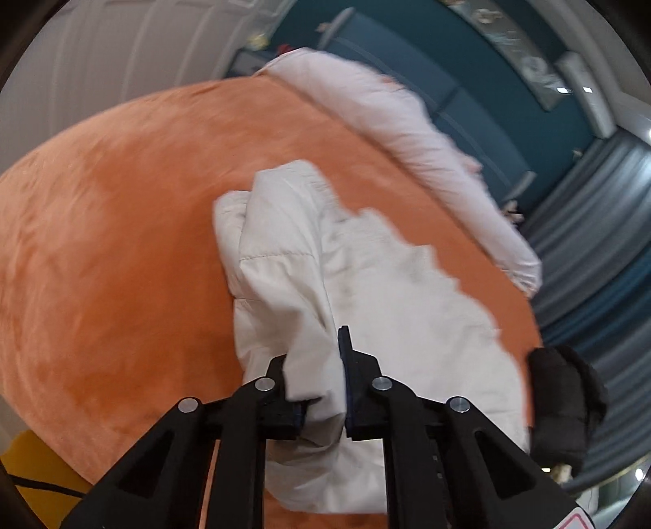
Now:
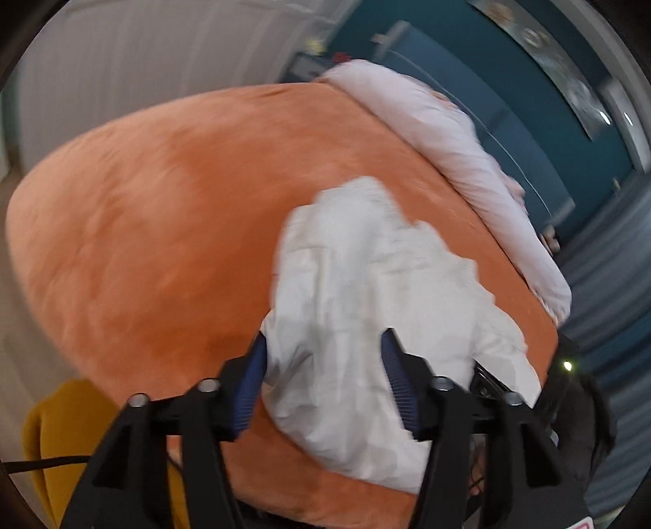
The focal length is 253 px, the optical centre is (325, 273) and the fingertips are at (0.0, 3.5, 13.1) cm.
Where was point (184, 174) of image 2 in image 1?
[97, 194]
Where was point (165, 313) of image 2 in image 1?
[80, 357]
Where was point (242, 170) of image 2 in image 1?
[161, 178]
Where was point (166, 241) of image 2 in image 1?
[76, 275]
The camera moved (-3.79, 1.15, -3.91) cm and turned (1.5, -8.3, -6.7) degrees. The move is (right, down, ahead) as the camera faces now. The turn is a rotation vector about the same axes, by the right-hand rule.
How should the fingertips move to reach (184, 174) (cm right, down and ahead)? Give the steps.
Same point in image 1: (97, 194)
Lens distortion: too large to triangulate
Estimated depth ≈ 24.6 cm
Right of the camera ≈ -16.5 cm
Down from the camera ≈ -11.6 cm
From the fingertips = (right, down, depth) - fingertips = (-16.5, -11.6, 24.6) - (0.0, 3.5, 13.1) = (-16.5, -15.1, 11.5) cm
Between the fingers? no
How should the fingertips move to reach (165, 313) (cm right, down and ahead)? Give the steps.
Same point in image 1: (80, 357)
Lens distortion: too large to triangulate
Estimated depth ≈ 17.2 cm
Right of the camera ≈ -12.8 cm
Down from the camera ≈ 3.2 cm
From the fingertips = (right, down, depth) - fingertips = (-12.8, 3.2, 17.2) - (0.0, 3.5, 13.1) = (-12.8, -0.3, 4.1) cm
Between the fingers? no
